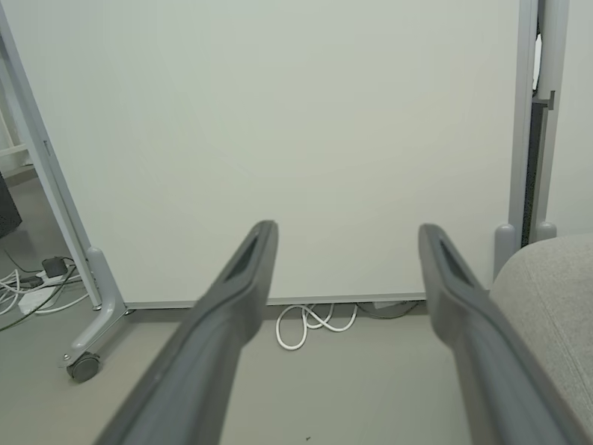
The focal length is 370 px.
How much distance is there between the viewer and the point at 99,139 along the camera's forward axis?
837mm

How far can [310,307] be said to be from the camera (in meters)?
0.982

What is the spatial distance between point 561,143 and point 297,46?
0.524 m

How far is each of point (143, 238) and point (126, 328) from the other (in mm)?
298

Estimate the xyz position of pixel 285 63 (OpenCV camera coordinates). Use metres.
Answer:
(-0.021, -0.293, 0.679)

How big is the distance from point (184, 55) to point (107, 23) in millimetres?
157

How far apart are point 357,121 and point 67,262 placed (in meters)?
1.304

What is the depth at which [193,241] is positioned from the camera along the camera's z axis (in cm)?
89.8

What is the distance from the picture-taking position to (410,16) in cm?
59.5

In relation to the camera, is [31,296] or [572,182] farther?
[31,296]

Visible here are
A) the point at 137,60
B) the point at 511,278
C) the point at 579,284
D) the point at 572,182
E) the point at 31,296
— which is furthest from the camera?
the point at 31,296

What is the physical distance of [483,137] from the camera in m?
0.647

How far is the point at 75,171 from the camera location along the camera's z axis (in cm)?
88.8

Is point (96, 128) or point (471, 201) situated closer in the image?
point (471, 201)

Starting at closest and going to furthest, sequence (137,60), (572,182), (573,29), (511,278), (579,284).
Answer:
(579,284) < (511,278) < (573,29) < (572,182) < (137,60)

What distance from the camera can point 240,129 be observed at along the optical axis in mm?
753

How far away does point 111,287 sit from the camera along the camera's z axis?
100.6 cm

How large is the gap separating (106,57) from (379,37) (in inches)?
20.80

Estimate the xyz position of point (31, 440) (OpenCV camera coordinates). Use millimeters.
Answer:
(-517, 427, 774)

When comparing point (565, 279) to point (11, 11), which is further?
point (11, 11)

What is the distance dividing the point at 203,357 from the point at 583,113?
0.777 m

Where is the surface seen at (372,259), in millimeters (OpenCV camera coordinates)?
(169, 85, 813)

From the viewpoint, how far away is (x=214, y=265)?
914mm
